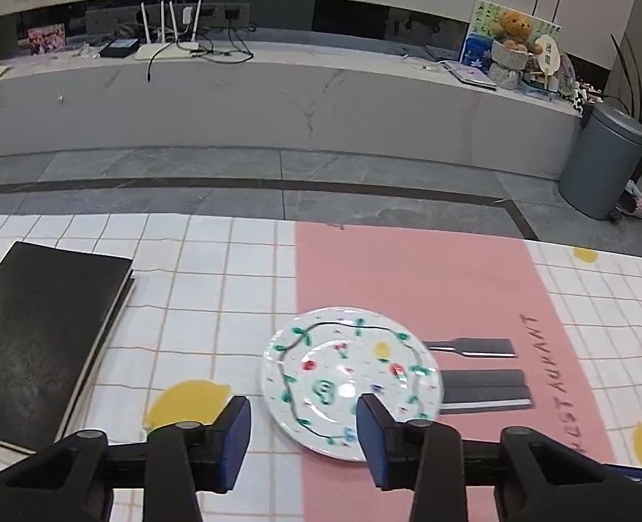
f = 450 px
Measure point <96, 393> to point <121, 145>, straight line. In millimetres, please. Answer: That's roughly 1269 mm.
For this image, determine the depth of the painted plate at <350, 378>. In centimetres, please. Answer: Its depth is about 36 cm.
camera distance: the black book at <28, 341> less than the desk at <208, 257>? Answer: Yes
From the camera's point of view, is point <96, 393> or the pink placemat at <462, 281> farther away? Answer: The more distant is the pink placemat at <462, 281>.
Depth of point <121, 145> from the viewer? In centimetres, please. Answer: I'd say 138 cm.
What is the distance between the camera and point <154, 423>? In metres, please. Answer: Roughly 0.31 m from the viewpoint.
